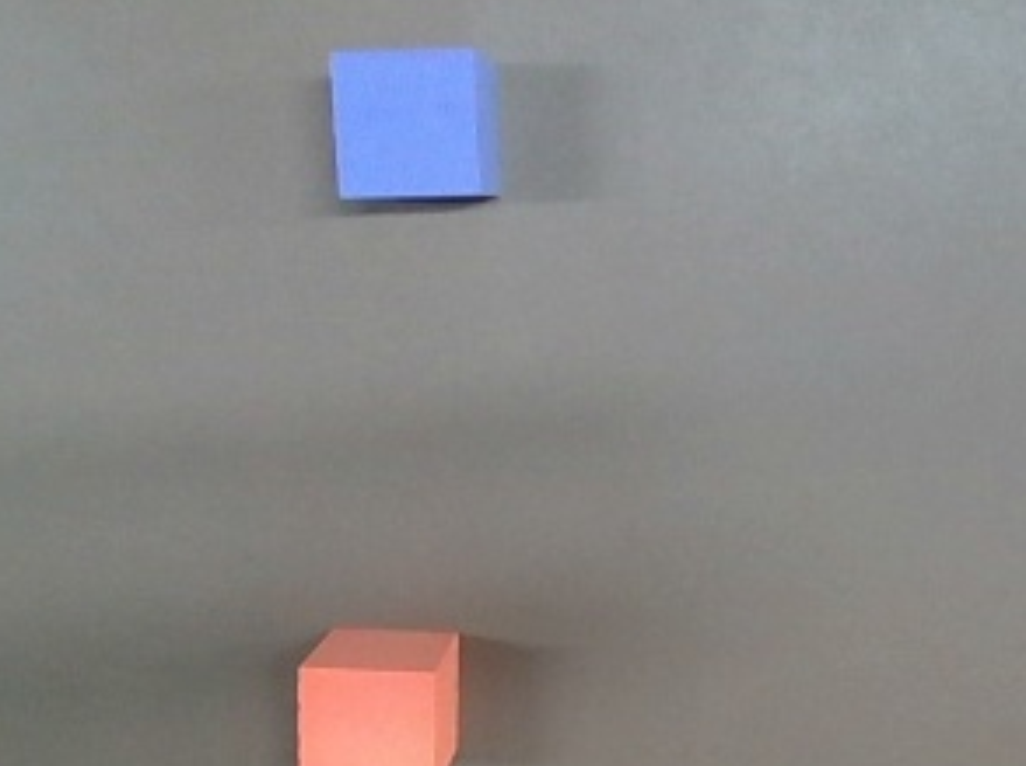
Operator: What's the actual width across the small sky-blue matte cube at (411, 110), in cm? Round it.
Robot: 7 centimetres.
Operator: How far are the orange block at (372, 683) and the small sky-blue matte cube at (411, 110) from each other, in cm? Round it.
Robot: 25 centimetres.
